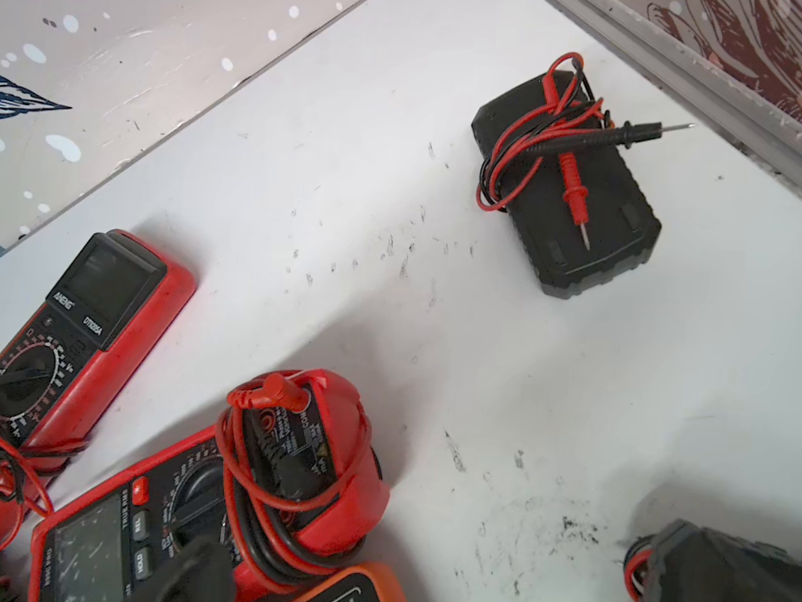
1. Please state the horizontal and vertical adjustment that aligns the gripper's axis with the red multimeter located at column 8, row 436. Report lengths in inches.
left: 10.5 inches, then down: 4.4 inches
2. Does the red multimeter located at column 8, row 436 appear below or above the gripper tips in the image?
above
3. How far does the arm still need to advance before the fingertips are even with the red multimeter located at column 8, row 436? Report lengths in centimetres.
15.2 centimetres
